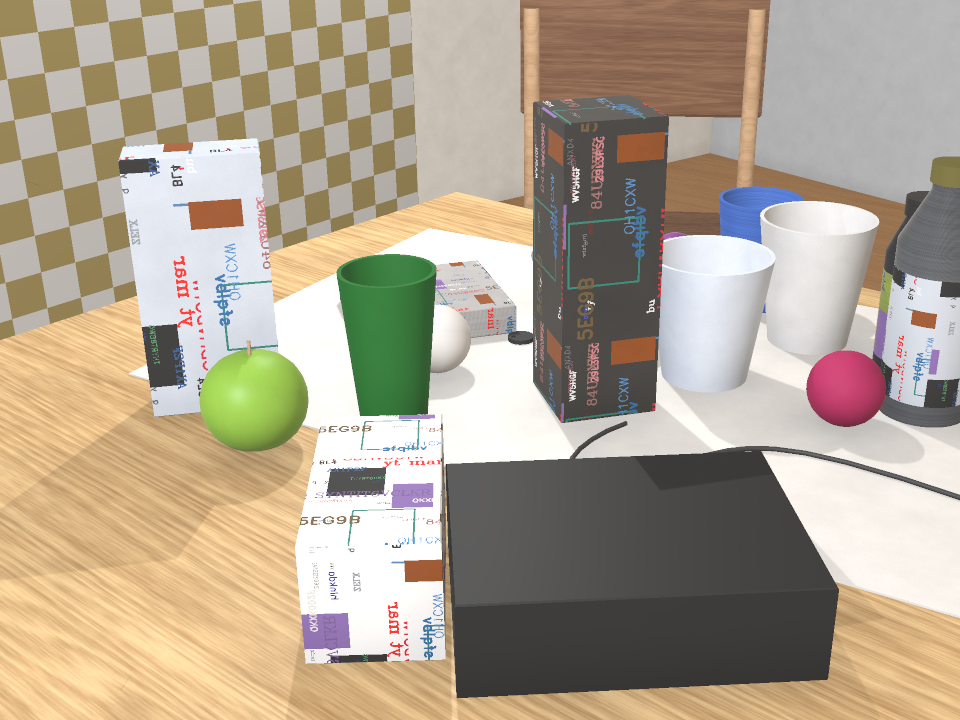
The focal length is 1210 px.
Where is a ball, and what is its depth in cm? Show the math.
Location: (846, 388)
Edges: (806, 388), (885, 388)
Size in pixels = 885 - 806 = 79 px
Real size: about 5.1 cm
Depth = focal length * real size / size in pixels = 1210 * 5.1 / 79 = 78.1 cm
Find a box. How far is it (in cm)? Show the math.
Location: (374, 541)
Edges: (296, 541), (445, 537)
Size in pixels = sqrt((445 - 296)^2 + (541 - 537)^2) = 149 px
Real size: about 7.2 cm
Depth = focal length * real size / size in pixels = 1210 * 7.2 / 149 = 58.5 cm
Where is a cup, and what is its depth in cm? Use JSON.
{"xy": [815, 272], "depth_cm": 90.5}
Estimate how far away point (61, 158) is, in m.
1.08
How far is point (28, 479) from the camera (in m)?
0.79
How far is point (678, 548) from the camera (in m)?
0.60
